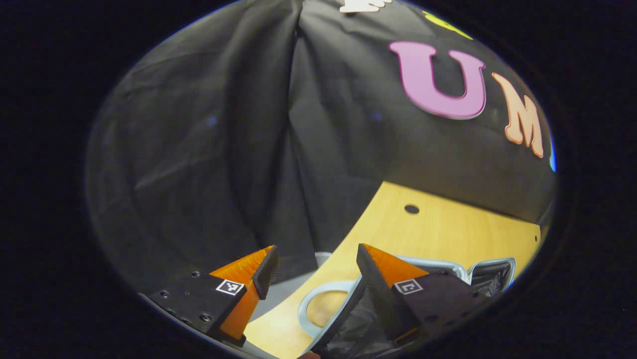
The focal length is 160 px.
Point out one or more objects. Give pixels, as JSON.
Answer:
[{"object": "suitcase", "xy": [490, 271]}]

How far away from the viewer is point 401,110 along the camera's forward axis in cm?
38.0

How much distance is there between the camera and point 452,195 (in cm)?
40.9

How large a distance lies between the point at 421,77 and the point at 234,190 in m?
0.760

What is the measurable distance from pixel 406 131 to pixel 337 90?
0.269m

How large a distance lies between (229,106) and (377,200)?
1.959 ft

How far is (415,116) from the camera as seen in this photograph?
1.198ft

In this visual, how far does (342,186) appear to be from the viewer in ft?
2.186

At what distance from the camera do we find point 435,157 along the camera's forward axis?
393mm

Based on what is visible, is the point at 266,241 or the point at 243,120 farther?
the point at 266,241

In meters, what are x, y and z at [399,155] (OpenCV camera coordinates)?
(0.266, -0.095, 0.466)

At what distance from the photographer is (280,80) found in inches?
18.95

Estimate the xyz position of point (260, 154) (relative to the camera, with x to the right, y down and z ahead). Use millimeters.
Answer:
(-214, -112, 553)

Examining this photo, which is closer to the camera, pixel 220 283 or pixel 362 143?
pixel 220 283

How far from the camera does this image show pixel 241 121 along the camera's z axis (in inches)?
18.62

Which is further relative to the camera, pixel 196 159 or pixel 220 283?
pixel 196 159

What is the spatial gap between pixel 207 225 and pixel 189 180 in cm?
21.4

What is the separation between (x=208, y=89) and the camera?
0.360 metres
